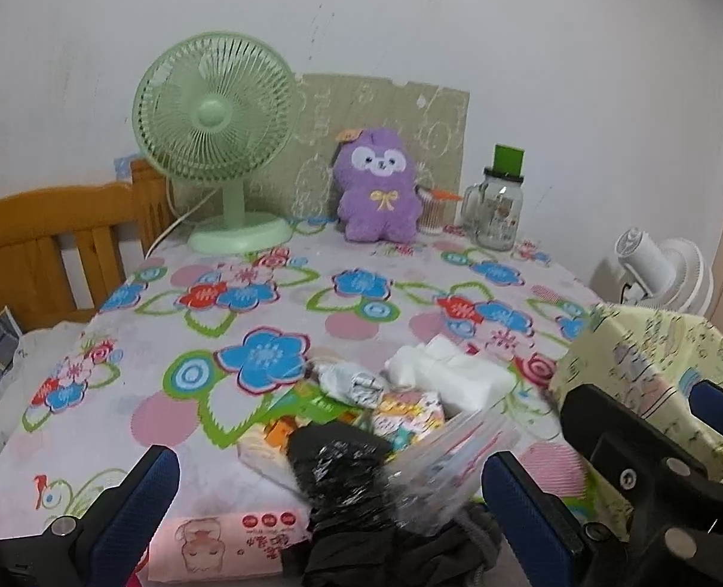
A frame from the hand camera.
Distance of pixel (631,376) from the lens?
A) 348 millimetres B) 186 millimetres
B
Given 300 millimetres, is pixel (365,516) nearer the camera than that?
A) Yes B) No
A
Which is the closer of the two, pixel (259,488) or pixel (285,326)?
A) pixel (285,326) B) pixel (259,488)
B
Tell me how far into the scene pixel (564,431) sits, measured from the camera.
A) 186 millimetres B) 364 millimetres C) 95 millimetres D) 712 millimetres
C
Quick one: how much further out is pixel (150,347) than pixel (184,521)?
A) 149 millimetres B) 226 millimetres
A
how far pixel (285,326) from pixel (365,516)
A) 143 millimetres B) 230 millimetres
B
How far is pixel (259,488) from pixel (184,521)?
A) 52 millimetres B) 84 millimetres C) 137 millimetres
A
